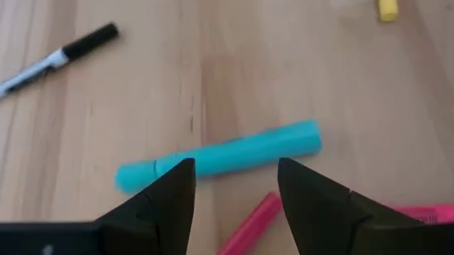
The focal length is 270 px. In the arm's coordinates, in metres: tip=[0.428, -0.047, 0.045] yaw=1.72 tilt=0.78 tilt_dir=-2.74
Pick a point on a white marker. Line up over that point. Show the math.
White marker: pixel (104, 34)
Going straight down, the gripper lands at: (253, 190)
Error right in the picture ≈ -0.107 m
Error up in the picture ≈ 0.122 m
Picture right, in the arm's axes = (cos(yaw), sin(yaw)) = (cos(1.72), sin(1.72)) = (-0.149, 0.989)
Picture up, in the arm's axes = (-sin(yaw), cos(yaw)) = (-0.989, -0.149)
Move = error right × picture right + error up × picture up = -0.107 × (-0.149, 0.989) + 0.122 × (-0.989, -0.149) = (-0.105, -0.124) m
Target = tip + move = (0.428, -0.047) + (-0.105, -0.124) = (0.323, -0.171) m
Distance to move = √((-0.105)² + (-0.124)²) = 0.162 m
Lined up already (within 0.02 m)? 0.162 ≥ 0.02, so no
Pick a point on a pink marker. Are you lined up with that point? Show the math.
Pink marker: pixel (242, 240)
Going straight down, the gripper lands at: (253, 190)
Error right in the picture ≈ -0.007 m
Error up in the picture ≈ -0.026 m
Picture right, in the arm's axes = (cos(yaw), sin(yaw)) = (cos(1.72), sin(1.72)) = (-0.149, 0.989)
Picture up, in the arm's axes = (-sin(yaw), cos(yaw)) = (-0.989, -0.149)
Move = error right × picture right + error up × picture up = -0.007 × (-0.149, 0.989) + (-0.026) × (-0.989, -0.149) = (0.027, -0.003) m
Target = tip + move = (0.428, -0.047) + (0.027, -0.003) = (0.455, -0.050) m
Distance to move = √(0.027² + (-0.003)²) = 0.027 m
Lined up (within 0.02 m)? 0.027 ≥ 0.02, so no
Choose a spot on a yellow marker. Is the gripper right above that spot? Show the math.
Yellow marker: pixel (389, 8)
Going straight down, the gripper lands at: (253, 190)
Error right in the picture ≈ 0.091 m
Error up in the picture ≈ 0.104 m
Picture right, in the arm's axes = (cos(yaw), sin(yaw)) = (cos(1.72), sin(1.72)) = (-0.149, 0.989)
Picture up, in the arm's axes = (-sin(yaw), cos(yaw)) = (-0.989, -0.149)
Move = error right × picture right + error up × picture up = 0.091 × (-0.149, 0.989) + 0.104 × (-0.989, -0.149) = (-0.116, 0.075) m
Target = tip + move = (0.428, -0.047) + (-0.116, 0.075) = (0.312, 0.028) m
Distance to move = √((-0.116)² + 0.075²) = 0.138 m
Lined up (within 0.02 m)? 0.138 ≥ 0.02, so no
